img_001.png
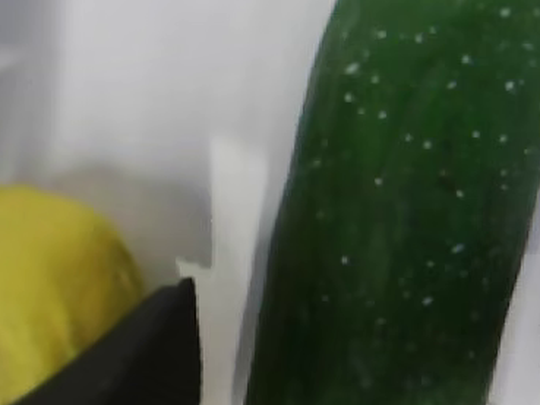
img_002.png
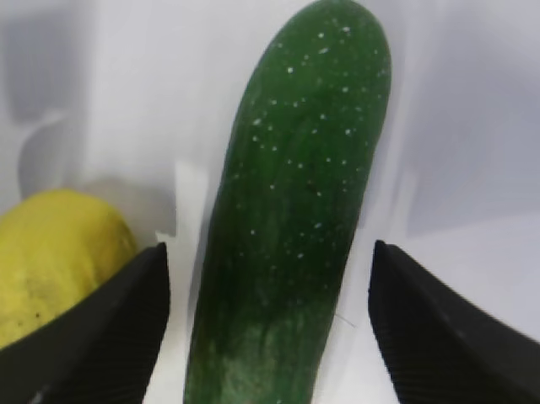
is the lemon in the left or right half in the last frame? left
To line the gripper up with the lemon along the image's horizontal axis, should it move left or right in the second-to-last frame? left
